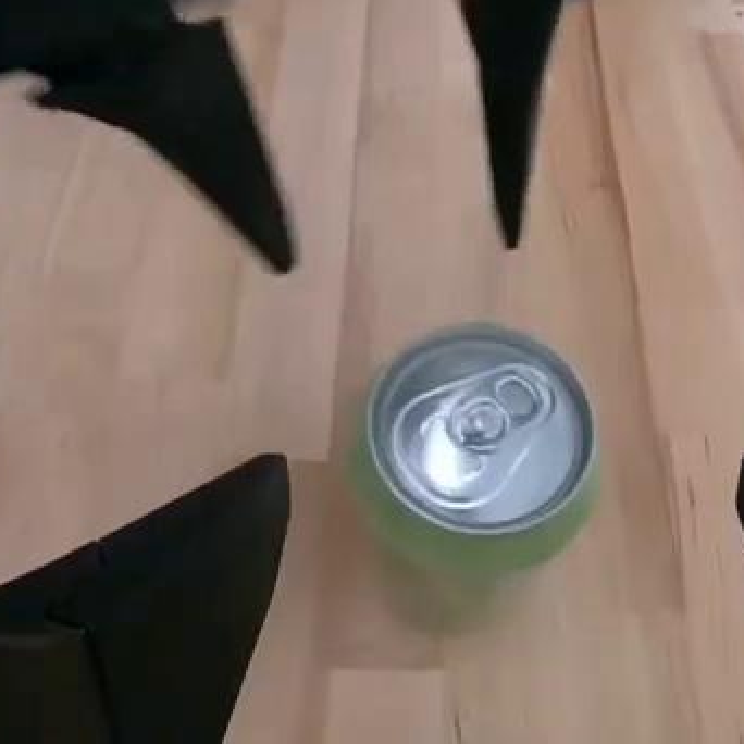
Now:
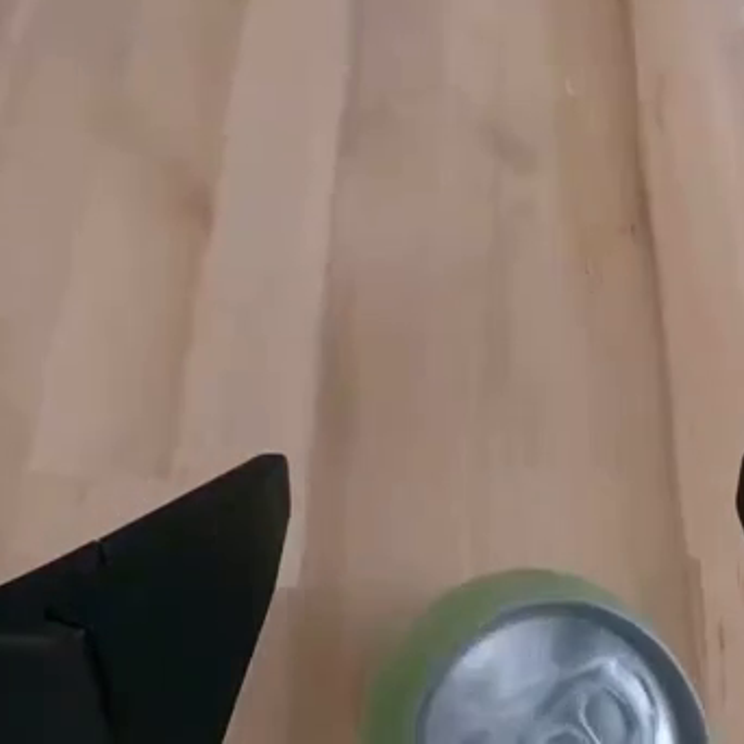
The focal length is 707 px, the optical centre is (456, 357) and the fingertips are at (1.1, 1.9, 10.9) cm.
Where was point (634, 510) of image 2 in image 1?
[608, 395]
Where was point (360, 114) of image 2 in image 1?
[373, 111]
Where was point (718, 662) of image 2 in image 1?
[689, 514]
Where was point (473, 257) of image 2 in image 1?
[468, 211]
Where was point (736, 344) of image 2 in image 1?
[697, 270]
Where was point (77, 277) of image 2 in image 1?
[155, 241]
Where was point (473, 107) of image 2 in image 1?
[464, 100]
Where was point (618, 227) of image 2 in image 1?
[590, 183]
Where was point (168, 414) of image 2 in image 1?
[225, 328]
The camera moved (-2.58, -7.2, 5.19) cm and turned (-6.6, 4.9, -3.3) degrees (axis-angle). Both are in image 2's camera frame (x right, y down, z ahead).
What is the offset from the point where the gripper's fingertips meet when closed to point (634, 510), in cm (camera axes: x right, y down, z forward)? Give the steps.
Match in image 1: (608, 395)
Lens distortion: small
Without the rotation = (608, 395) rotated by (6.6, -4.9, 3.3) degrees = (546, 320)
Disparity in y = 320 - 510 = -190 px
Pixels from centre = 320 - 357 = -37 px
Depth = (focal length · move down - pixels from centre · move ahead) / disparity = (707 · (-7.2) - (-37) · 5.19) / (-190) = (-5090.4 - (-192.03)) / (-190) = -4898.37 / (-190) = 25.8 cm
Right of the camera = (x - centre x) · depth / focal length = (634 - 456) · 25.8 / 707 = 6.5 cm
Down from the camera = (y - centre y) · depth / focal length = (510 - 357) · 25.8 / 707 = 5.6 cm
Offset = (right, down, depth) - fingertips = (6.5, 5.6, 25.8) - (1.1, 1.9, 10.9) = (5.4, 3.7, 14.9) cm
Between the fingers? no
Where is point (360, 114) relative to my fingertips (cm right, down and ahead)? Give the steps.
Match in image 1: (373, 111)
Lens distortion: small
Without the rotation = (373, 111) rotated by (6.6, -4.9, 3.3) degrees = (323, 5)
Disparity in y = 5 - 114 = -109 px
Pixels from centre = 5 - 357 = -352 px
Depth = (focal length · move down - pixels from centre · move ahead) / disparity = (707 · (-7.2) - (-352) · 5.19) / (-109) = (-5090.4 - (-1826.88)) / (-109) = -3263.52 / (-109) = 29.9 cm
Right of the camera = (x - centre x) · depth / focal length = (360 - 456) · 29.9 / 707 = -4.1 cm
Down from the camera = (y - centre y) · depth / focal length = (114 - 357) · 29.9 / 707 = -10.3 cm
Offset = (right, down, depth) - fingertips = (-4.1, -10.3, 29.9) - (1.1, 1.9, 10.9) = (-5.2, -12.2, 19.0) cm
Between the fingers? no
